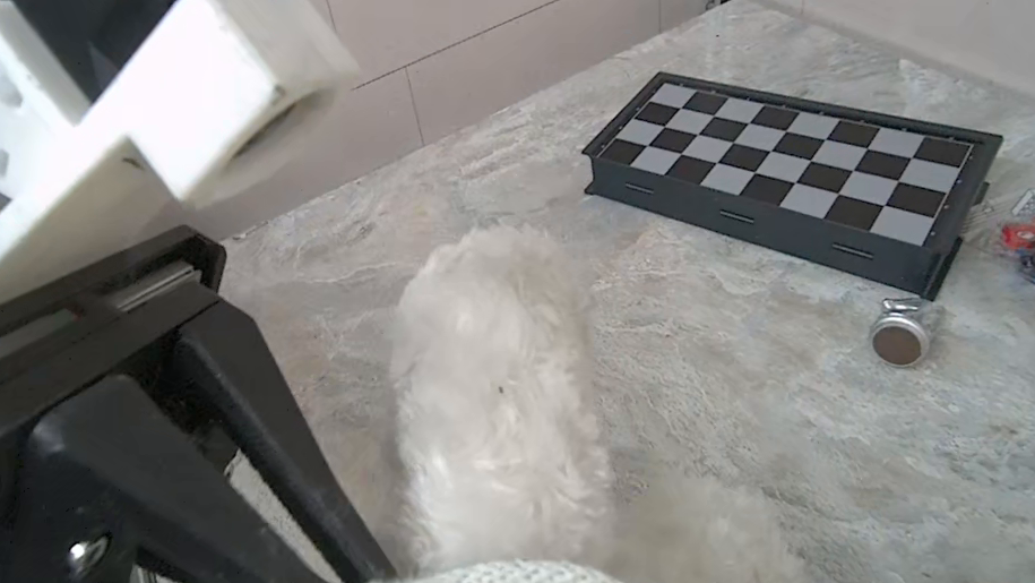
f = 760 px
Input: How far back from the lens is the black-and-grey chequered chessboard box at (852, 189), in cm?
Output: 50.6 cm or so.
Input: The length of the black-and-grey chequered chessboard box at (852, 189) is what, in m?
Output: close to 0.243 m
